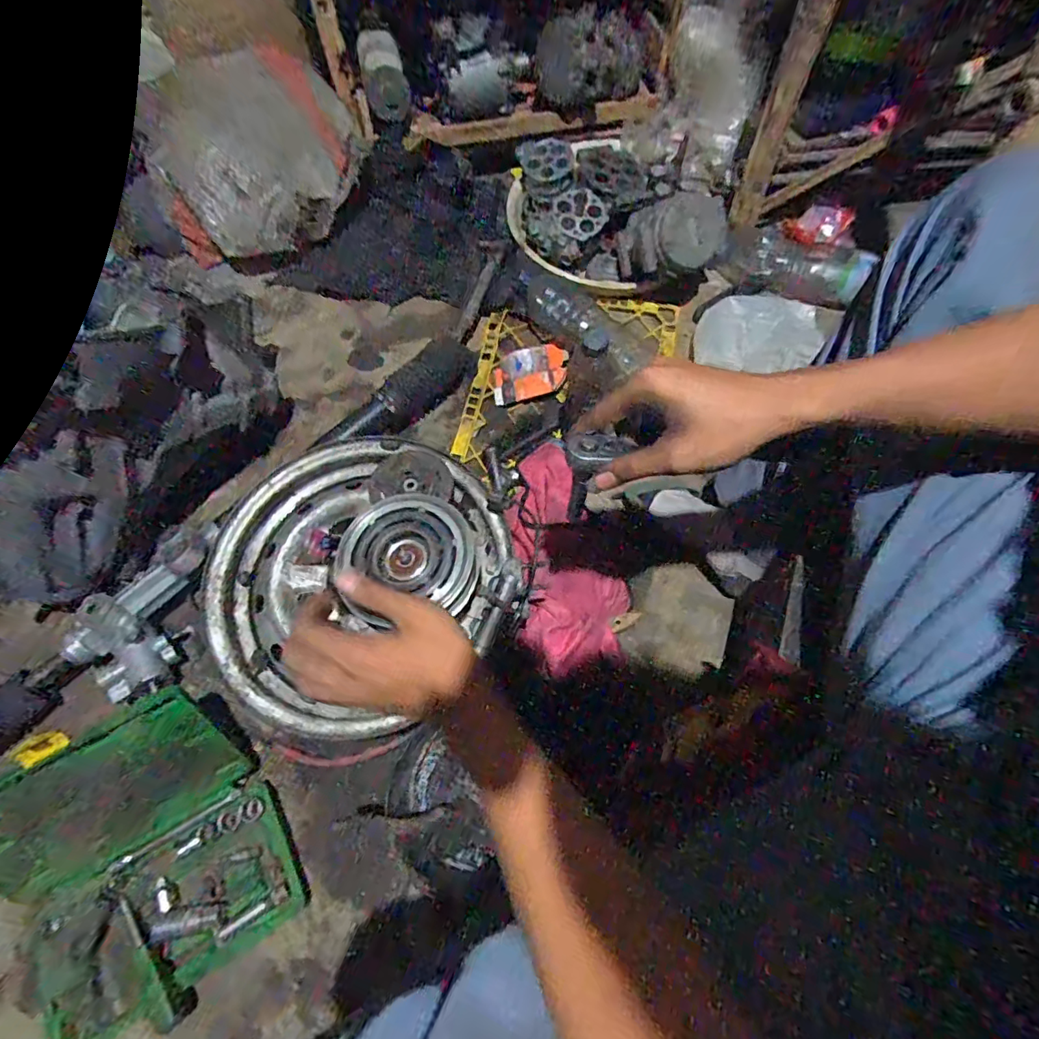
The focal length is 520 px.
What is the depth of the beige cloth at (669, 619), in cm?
74.8
